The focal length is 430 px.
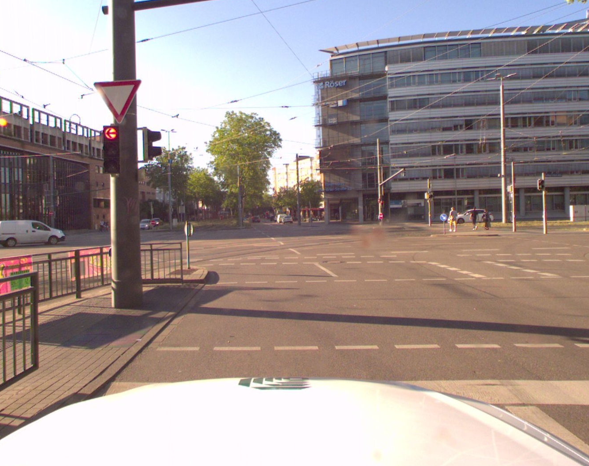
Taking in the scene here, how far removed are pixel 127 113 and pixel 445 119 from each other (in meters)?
58.9

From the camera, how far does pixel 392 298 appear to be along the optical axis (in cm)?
804

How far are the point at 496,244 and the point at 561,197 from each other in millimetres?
49406

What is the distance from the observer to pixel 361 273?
11.5m

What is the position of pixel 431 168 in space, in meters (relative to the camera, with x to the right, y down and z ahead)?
(18.60, -8.83, 60.02)

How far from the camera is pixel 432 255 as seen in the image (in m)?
16.0

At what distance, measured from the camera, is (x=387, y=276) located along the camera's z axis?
11.0m

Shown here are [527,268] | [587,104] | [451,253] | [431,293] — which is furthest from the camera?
[587,104]

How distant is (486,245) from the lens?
64.2ft

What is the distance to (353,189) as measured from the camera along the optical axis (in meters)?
62.5

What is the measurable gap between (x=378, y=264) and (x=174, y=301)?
751cm

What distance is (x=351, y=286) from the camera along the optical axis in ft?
30.6

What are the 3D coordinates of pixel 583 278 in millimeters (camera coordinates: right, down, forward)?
(6539, 995, 10270)

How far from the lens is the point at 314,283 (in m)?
9.73

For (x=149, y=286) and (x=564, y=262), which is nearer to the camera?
(x=149, y=286)

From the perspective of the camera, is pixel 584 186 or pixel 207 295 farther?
pixel 584 186

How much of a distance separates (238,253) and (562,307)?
13365 mm

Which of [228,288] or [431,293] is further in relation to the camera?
[228,288]

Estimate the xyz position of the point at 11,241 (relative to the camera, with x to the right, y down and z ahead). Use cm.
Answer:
(-1952, 58, 2835)

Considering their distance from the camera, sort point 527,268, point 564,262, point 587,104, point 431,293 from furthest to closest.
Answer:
point 587,104, point 564,262, point 527,268, point 431,293

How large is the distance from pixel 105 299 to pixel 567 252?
15886 mm

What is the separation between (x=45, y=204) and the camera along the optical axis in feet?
194

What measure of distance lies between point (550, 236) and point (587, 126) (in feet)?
149
